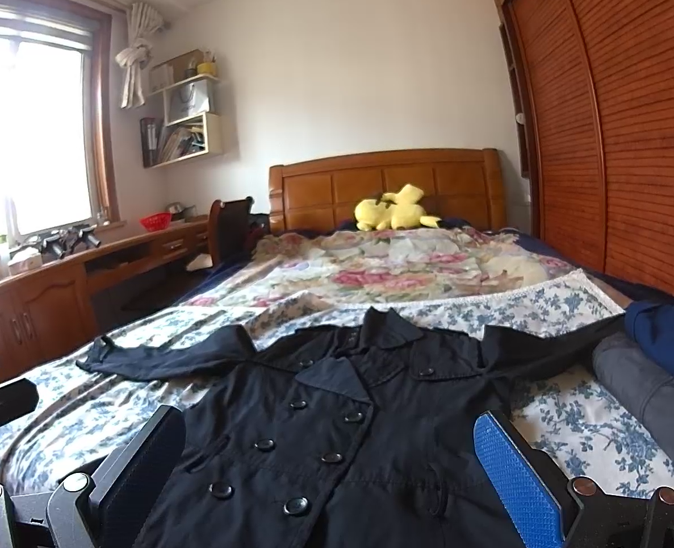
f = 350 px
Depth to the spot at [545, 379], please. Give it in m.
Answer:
approximately 0.46 metres
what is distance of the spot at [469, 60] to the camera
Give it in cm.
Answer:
approximately 184 centimetres
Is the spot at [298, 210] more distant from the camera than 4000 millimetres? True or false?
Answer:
false
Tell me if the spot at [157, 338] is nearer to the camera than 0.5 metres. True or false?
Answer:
false
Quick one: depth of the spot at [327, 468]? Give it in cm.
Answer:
approximately 34 centimetres
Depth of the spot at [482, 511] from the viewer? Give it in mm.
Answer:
approximately 231 millimetres
